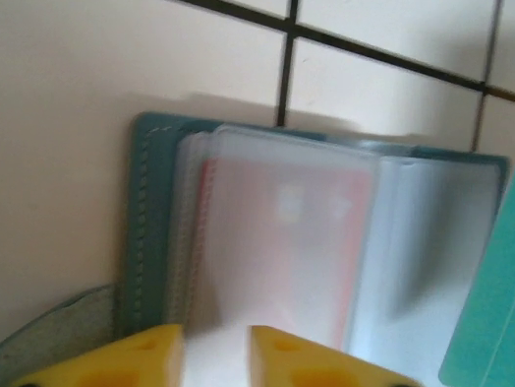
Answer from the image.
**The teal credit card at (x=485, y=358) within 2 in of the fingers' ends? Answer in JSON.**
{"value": false}

